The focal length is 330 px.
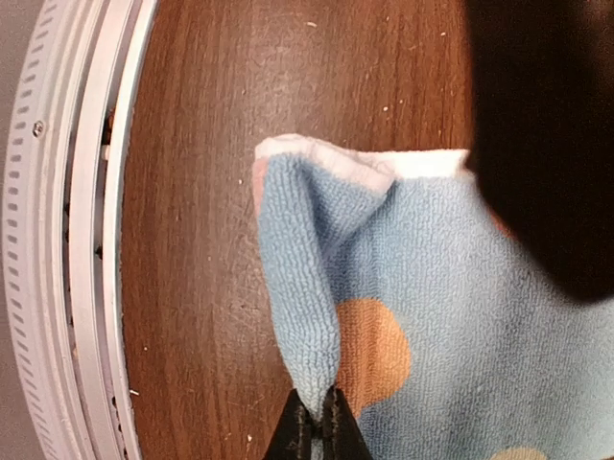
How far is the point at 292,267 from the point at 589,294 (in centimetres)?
10.8

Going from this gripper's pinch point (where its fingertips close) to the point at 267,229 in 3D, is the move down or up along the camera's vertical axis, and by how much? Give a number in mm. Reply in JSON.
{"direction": "up", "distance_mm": 54}

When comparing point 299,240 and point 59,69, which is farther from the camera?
point 59,69

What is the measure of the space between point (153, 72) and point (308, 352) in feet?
0.452

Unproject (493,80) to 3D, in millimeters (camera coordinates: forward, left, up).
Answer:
(101, -69, 56)

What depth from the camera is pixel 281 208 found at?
8.8 cm

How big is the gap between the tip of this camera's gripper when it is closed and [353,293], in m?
0.038

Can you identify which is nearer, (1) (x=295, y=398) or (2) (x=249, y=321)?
(1) (x=295, y=398)

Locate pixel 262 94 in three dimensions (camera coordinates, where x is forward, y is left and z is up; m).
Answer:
(0.119, 0.019, 0.052)

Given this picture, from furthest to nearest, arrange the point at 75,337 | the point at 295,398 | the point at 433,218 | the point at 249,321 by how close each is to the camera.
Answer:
the point at 75,337 > the point at 249,321 > the point at 433,218 > the point at 295,398

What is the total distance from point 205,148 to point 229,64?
37 millimetres

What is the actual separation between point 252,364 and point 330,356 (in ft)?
0.184

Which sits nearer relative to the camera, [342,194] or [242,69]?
[342,194]

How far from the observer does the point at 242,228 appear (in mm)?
123

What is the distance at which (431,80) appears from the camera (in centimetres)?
10.7

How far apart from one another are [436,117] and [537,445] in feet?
0.472

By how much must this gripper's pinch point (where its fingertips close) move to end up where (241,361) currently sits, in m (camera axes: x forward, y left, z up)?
(0.035, 0.031, -0.002)

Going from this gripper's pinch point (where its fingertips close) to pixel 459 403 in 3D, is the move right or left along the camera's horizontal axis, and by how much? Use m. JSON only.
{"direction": "right", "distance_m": 0.054}

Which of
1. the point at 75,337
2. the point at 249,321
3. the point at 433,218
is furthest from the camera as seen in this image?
the point at 75,337

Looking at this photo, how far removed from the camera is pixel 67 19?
13.8 centimetres

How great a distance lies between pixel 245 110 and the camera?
12.1 centimetres

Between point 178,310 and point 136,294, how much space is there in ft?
0.083

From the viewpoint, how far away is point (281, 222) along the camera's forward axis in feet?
0.289

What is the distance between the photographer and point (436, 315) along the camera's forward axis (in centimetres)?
10.4

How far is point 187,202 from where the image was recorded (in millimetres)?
128

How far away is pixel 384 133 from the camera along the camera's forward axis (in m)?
0.111

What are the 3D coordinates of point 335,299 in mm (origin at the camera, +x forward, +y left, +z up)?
(108, -8, -24)
